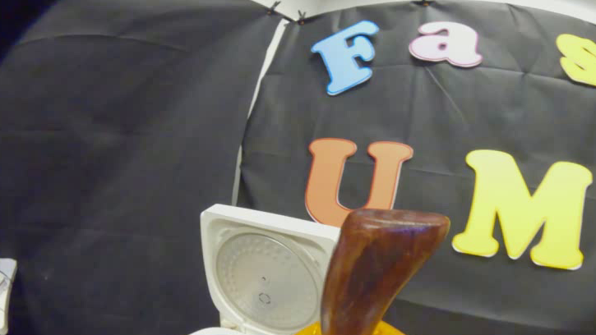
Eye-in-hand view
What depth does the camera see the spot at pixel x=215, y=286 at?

roughly 36.5 centimetres

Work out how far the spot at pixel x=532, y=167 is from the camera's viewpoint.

roughly 45.6 centimetres

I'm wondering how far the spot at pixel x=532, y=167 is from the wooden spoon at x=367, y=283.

roughly 66.8 centimetres

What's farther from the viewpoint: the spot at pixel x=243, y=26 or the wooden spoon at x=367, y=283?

the spot at pixel x=243, y=26

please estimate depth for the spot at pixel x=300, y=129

roughly 85.1 centimetres

